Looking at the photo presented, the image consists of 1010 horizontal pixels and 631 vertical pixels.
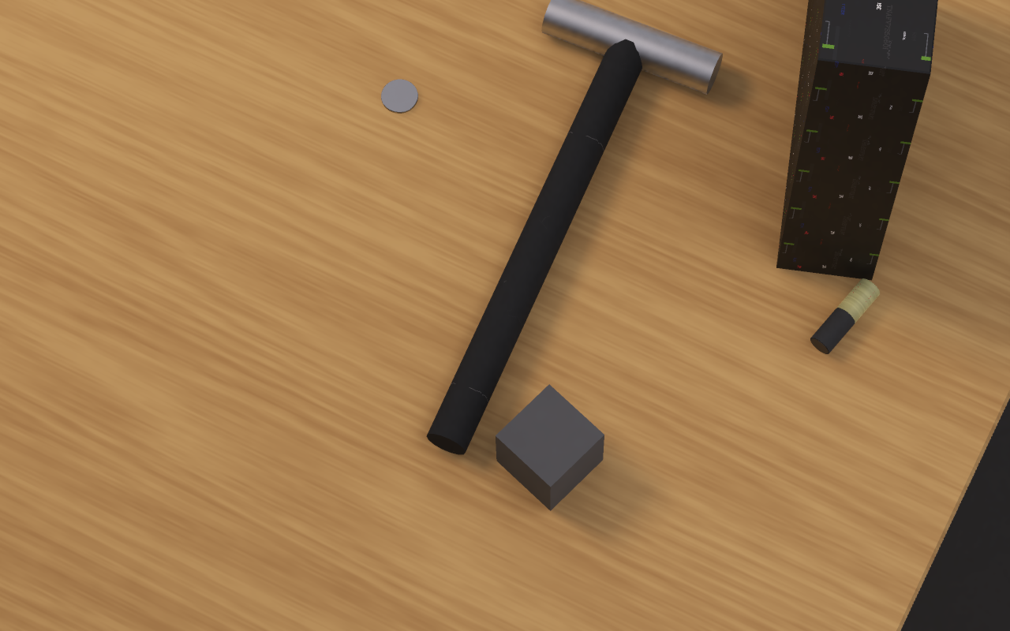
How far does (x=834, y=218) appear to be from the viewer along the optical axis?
157.5 cm

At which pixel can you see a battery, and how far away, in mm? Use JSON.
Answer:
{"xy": [845, 316], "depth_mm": 1626}

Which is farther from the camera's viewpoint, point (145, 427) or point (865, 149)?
point (145, 427)

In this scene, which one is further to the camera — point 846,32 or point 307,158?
point 307,158

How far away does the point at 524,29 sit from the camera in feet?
5.633

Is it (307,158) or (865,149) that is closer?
(865,149)

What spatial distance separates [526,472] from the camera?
1574mm

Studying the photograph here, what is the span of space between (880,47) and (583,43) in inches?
12.89

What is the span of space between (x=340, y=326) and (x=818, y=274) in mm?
289

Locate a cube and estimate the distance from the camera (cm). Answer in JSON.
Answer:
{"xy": [549, 447], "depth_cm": 156.6}

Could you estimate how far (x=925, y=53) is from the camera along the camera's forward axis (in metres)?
1.401

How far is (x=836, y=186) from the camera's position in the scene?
153.6 centimetres

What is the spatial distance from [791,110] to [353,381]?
0.320m

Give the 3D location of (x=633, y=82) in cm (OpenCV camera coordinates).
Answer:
(7.9, -14.3, 168.3)

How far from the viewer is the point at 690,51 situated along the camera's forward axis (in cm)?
168.0

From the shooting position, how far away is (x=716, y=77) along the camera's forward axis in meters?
1.702

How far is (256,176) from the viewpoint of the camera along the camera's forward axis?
1681 mm

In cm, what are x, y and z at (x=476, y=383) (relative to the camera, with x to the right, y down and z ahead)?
(-1.7, 4.0, 160.2)

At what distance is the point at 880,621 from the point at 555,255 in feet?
0.951
